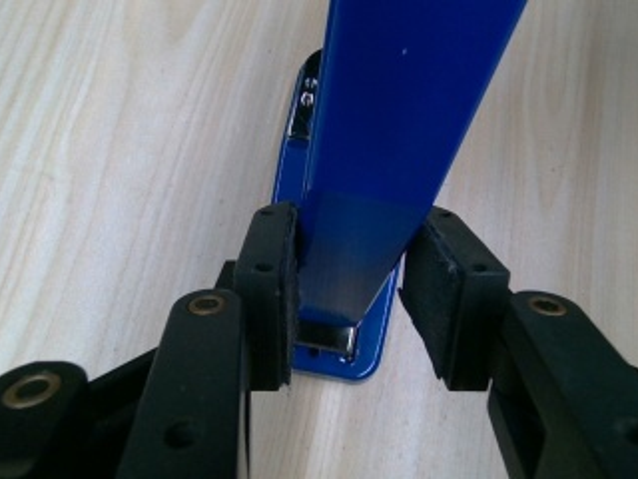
Question: i need the depth for pixel x=72, y=18
Report lengths in mm. Leave out the unit.
Answer: 196

Question: Checking: how far is the stapler at pixel x=399, y=128 from my camera right now (mm)? Leave out the unit.
Answer: 65

Question: Please tell me the depth of the table at pixel x=50, y=150 as seen from the camera. Report lengths in mm. Leave out the unit.
Answer: 179

Question: Pixel x=14, y=246 — depth (mm)? Leave out the unit.
Answer: 167

Question: Guess how far pixel x=603, y=226 is from the lens. Report lengths in mm. Leave out the unit.
Answer: 184

Question: distance camera pixel x=621, y=212
Report lengths in mm. Leave out the unit.
Answer: 186

